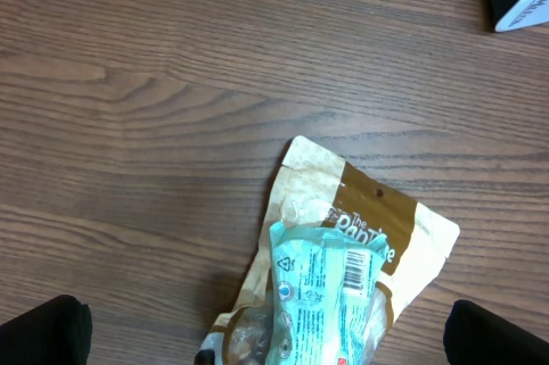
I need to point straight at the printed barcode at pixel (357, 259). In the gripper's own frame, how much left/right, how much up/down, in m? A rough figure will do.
0.06 metres right; 0.08 metres down.
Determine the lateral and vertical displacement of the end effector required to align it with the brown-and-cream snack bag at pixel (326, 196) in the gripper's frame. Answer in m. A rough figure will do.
0.05 metres right; 0.05 metres down.
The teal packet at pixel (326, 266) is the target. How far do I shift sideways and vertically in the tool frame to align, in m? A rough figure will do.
0.04 metres right; 0.08 metres down.
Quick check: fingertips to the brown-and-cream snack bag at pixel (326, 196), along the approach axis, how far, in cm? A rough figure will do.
About 16 centimetres.
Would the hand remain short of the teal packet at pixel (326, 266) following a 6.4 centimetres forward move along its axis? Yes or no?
Yes.
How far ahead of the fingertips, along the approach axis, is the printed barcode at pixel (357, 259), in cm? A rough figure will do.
About 13 centimetres.
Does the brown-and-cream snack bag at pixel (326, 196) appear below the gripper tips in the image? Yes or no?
No.
